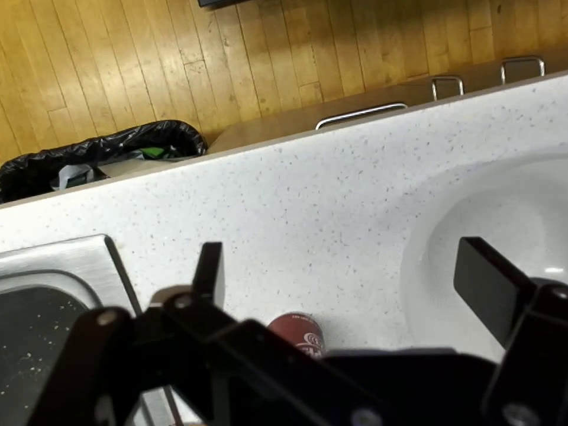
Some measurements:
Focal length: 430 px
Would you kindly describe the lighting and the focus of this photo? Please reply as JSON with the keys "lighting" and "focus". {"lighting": "bright enough to see clearly", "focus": "slightly soft"}
Does the bowl at (503,196) appear deeper in the image than the spot at (300,55)? nope
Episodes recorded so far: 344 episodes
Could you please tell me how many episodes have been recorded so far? So far, 344 episodes have been recorded.
Where along the depth axis is the can at (298,332), counting from the camera? Answer in cm. Leave out the unit. 37.8
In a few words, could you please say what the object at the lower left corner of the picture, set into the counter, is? A metal sink
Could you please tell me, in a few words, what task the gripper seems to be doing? Reaching over a kitchen counter, perhaps to pick something up
